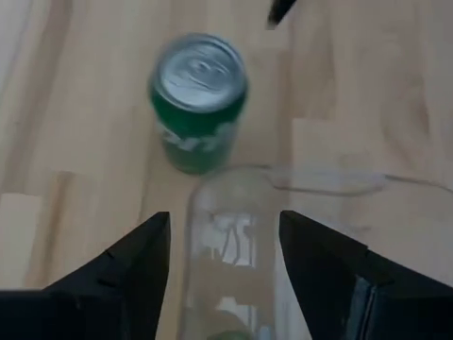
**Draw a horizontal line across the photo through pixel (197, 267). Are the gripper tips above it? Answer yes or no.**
yes

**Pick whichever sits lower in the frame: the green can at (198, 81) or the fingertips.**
the fingertips

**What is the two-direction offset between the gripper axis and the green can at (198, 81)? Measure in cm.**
left: 0.7, then up: 4.4

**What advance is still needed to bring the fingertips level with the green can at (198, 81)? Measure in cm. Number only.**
9.4

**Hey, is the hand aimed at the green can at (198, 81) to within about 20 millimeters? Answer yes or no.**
no

